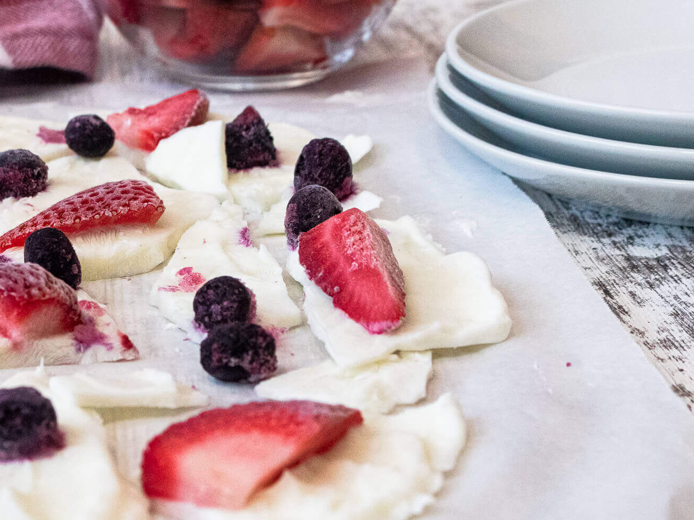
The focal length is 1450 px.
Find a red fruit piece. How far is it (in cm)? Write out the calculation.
Location: (239, 448)
Endpoints: (144, 479), (358, 412)
Size in pixels = sqrt((358 - 144)^2 + (479 - 412)^2) = 224 px
True size ≈ 3.8 cm
Depth = focal length * true size / size in pixels = 1450 * 3.8 / 224 = 24.6 cm
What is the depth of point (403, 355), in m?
0.277
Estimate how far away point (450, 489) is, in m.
0.245
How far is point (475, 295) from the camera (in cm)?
29.0
